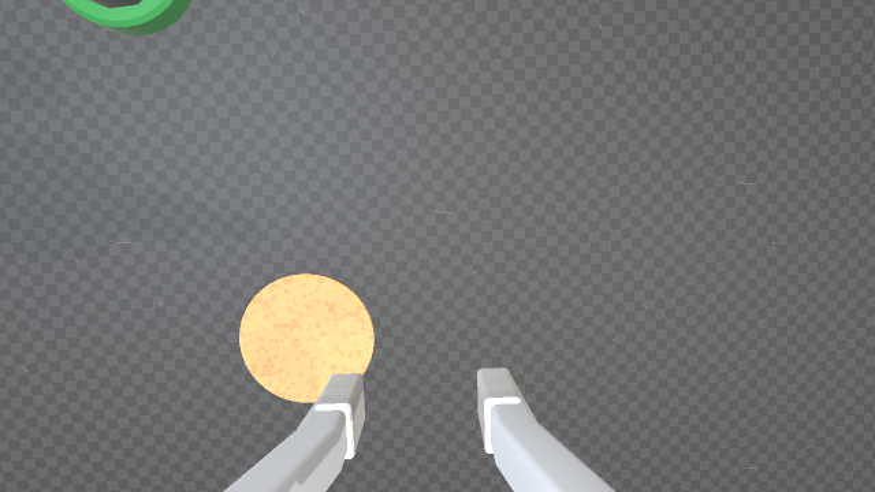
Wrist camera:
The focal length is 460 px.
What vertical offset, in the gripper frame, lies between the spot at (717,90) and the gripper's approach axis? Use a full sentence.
For the arm to point straight at the spot at (717,90), its up/down shift in the gripper's own frame is 12.8 centimetres up.
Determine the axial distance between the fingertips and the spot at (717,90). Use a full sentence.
Projected onto the approach axis, the distance from the fingertips to the spot at (717,90) comes to 22.5 centimetres.
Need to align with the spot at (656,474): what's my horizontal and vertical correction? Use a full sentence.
Before approaching the spot at (656,474), the arm must first move 18.5 centimetres to the right and 17.4 centimetres down.
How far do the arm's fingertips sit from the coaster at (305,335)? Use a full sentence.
The gap between the jaw tips and the coaster at (305,335) is about 23.0 centimetres.
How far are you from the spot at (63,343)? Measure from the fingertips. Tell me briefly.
The spot at (63,343) sits 34.0 centimetres from the gripper's fingertips.
